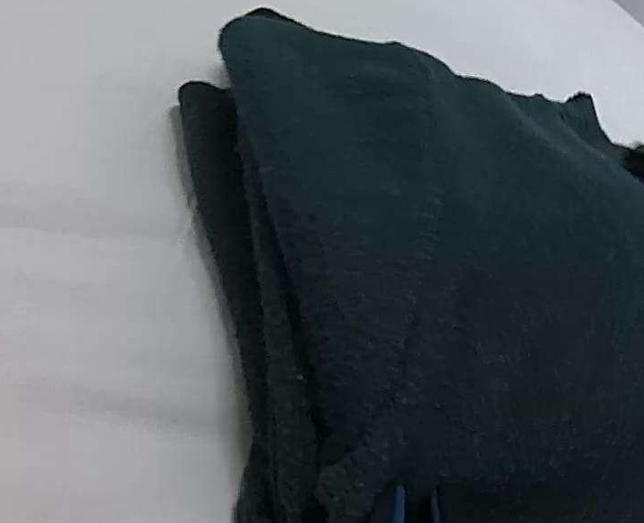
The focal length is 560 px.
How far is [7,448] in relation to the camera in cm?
10.3

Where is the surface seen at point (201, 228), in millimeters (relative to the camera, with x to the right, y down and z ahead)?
(-37, -11, 167)

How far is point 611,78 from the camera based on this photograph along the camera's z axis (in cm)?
53.2

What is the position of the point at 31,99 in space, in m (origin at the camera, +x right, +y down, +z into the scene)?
(-0.109, -0.064, 0.180)

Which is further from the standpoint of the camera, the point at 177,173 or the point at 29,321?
the point at 177,173

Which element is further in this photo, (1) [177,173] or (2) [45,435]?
(1) [177,173]

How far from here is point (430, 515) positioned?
0.099 metres

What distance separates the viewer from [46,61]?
0.198 metres

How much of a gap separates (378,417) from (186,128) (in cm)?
12.4

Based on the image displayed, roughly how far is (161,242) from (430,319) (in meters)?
0.083

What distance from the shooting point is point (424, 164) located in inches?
5.81

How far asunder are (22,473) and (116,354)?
3.8 cm

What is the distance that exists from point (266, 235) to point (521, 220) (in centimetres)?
6.7

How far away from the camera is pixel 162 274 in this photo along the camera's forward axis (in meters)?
0.150

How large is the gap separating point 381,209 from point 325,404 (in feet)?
0.167

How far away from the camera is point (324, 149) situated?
0.495 feet

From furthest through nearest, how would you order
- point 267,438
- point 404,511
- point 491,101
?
point 491,101, point 267,438, point 404,511

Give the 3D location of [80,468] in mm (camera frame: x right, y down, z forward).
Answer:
(-55, 43, 107)

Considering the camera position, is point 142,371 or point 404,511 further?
point 142,371

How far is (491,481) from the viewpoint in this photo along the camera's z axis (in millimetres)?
107

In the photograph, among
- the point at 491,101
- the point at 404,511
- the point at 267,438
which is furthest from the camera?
the point at 491,101

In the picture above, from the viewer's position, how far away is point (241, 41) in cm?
18.5

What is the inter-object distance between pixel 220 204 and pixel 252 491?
0.286 ft
